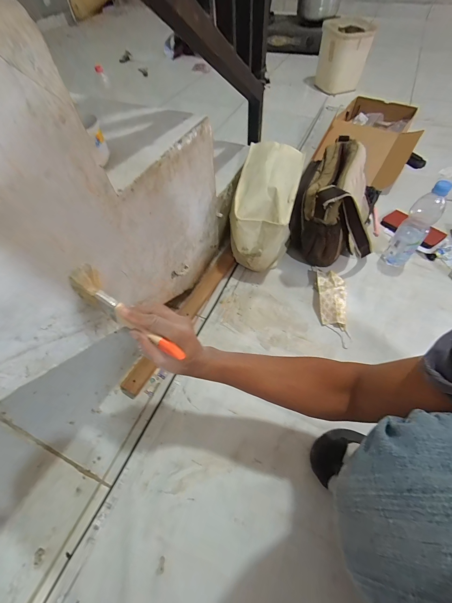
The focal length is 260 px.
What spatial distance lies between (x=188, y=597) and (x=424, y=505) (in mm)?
475

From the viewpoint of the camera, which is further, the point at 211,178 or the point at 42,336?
the point at 211,178

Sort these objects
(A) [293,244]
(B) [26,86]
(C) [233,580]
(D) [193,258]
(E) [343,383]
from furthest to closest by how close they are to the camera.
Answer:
1. (A) [293,244]
2. (D) [193,258]
3. (C) [233,580]
4. (E) [343,383]
5. (B) [26,86]

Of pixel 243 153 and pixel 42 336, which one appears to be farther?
pixel 243 153

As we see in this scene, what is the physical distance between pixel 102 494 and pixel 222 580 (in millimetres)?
253

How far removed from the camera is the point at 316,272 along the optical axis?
0.733 metres

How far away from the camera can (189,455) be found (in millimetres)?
528

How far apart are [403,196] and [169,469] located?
3.594 ft

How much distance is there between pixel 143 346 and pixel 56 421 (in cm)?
37.9

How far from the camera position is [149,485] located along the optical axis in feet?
1.656

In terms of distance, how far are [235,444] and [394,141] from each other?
1.087 m

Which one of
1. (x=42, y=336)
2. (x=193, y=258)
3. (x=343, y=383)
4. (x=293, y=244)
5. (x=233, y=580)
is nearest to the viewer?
(x=42, y=336)

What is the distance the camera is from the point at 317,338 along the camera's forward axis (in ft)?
2.140

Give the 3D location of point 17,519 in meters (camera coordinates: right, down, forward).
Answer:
(-0.381, 0.398, 0.485)

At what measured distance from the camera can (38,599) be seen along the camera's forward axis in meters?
0.424

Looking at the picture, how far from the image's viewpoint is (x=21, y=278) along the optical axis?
11.21 inches

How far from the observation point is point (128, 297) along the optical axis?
47.0cm

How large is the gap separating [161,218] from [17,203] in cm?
24.9

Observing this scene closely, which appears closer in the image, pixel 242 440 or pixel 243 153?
pixel 242 440

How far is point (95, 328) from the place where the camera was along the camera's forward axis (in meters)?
0.420

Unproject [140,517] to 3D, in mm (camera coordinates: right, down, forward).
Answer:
(-155, 390, 479)

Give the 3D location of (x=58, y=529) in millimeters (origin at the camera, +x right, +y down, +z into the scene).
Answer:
(-301, 410, 475)

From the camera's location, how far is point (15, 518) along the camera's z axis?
0.485 m
